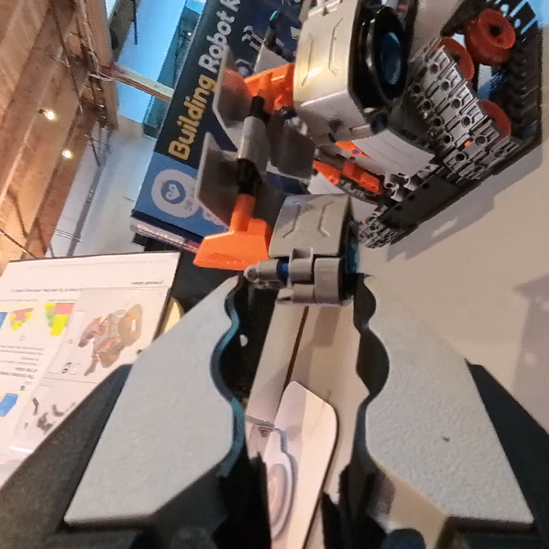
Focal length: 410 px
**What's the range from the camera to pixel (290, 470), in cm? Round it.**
39 cm

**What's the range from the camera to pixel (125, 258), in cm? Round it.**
47 cm

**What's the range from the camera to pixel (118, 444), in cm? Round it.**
7 cm

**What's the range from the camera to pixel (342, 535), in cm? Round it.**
27 cm

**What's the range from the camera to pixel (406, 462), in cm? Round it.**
7 cm

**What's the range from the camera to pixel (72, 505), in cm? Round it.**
6 cm

